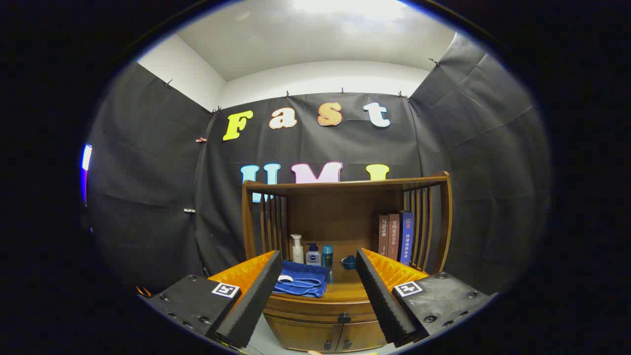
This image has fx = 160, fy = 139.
Q1. Of the two, the spot at (277, 289) and the spot at (332, 163), which one is farther back? Format: JSON
A1. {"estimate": "spot at (332, 163)"}

Q2. Quick one: the spot at (344, 117) or the spot at (403, 259), which is farther out from the camera? Format: JSON
A2. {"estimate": "spot at (344, 117)"}

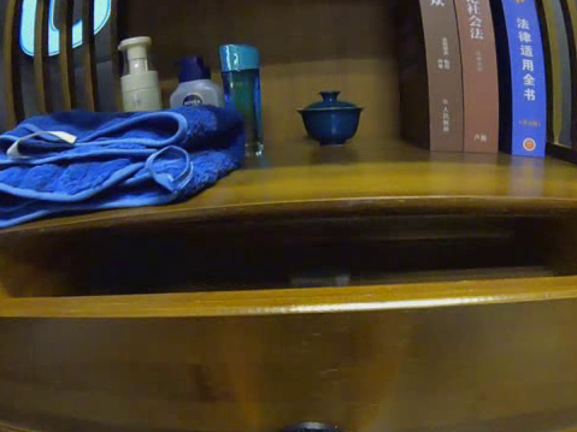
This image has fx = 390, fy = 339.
Q3. Of the two, the spot at (333, 365) and the spot at (342, 65), which one is farther back? Format: JSON
A3. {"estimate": "spot at (342, 65)"}

Q4. Quick one: the spot at (153, 379) or the spot at (501, 37), which is farther out from the camera? Format: JSON
A4. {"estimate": "spot at (501, 37)"}

